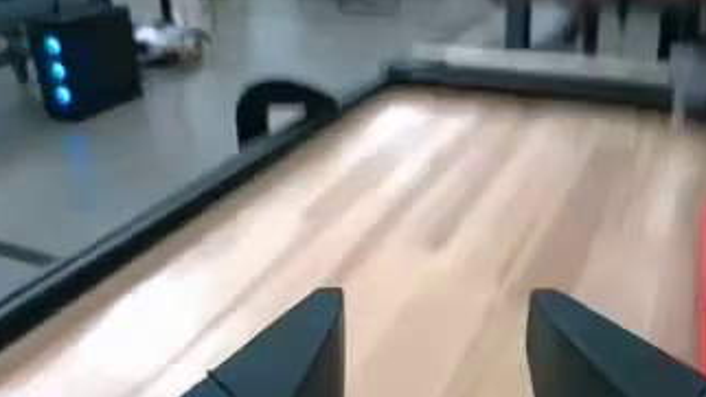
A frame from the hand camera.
**Question:** At what distance from the camera does the spot at (115,64) appear?
**Answer:** 3.61 meters.

**Question:** At what distance from the camera does the spot at (205,42) appear?
**Answer:** 4.72 meters.

**Question:** At what distance from the camera does the spot at (386,101) appear?
**Answer:** 0.78 meters.

**Question:** At what distance from the camera does the spot at (246,395) appear?
**Answer:** 0.07 meters.

**Question:** At what distance from the camera does the spot at (224,80) appear?
**Answer:** 4.08 meters.

**Question:** At what distance from the camera does the spot at (656,141) appear?
**Answer:** 0.64 meters.

**Question:** Tell me the distance between the spot at (224,80) and the spot at (80,189).
**Answer:** 1.50 meters.

